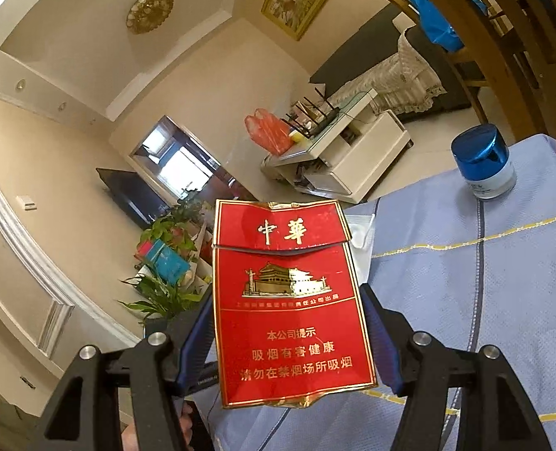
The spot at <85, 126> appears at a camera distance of 231.3 centimetres.
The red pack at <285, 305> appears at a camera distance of 10.6 centimetres.
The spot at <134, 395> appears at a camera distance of 4.9 centimetres.
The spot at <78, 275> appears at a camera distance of 72.7 centimetres.
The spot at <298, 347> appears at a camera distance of 9.7 centimetres.
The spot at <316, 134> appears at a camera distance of 142.0 centimetres.
